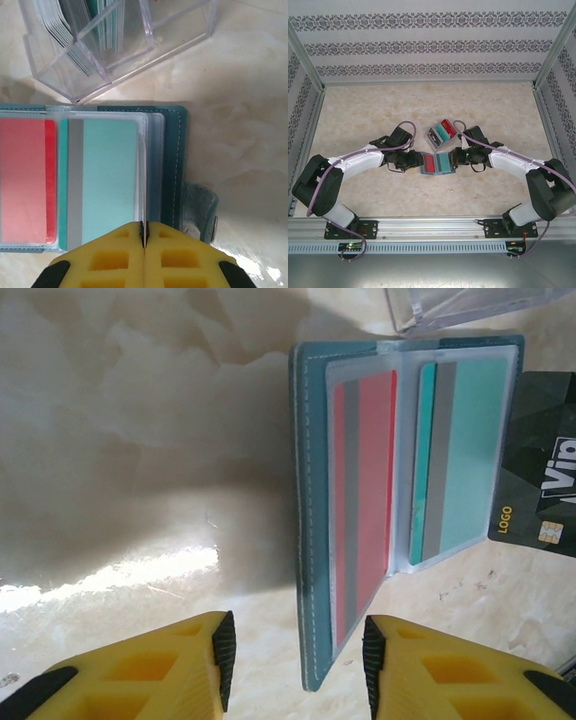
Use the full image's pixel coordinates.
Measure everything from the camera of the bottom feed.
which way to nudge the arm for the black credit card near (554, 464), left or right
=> Right
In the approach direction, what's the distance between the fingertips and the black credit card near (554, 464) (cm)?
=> Approximately 8.8 centimeters
